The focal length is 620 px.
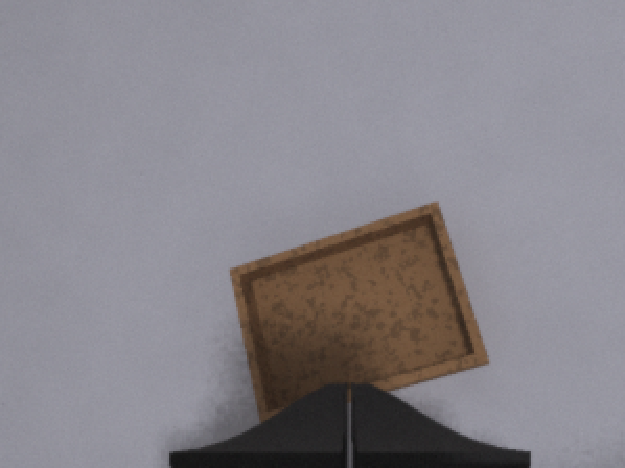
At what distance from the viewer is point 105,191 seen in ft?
1.18

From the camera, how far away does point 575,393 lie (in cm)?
26.0

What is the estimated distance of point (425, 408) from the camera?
277 millimetres

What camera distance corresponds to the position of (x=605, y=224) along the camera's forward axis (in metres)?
0.27

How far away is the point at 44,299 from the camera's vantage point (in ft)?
1.16

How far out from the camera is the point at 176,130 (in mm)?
356

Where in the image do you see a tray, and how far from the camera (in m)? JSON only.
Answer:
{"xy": [358, 312], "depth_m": 0.294}

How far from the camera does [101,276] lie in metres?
0.34
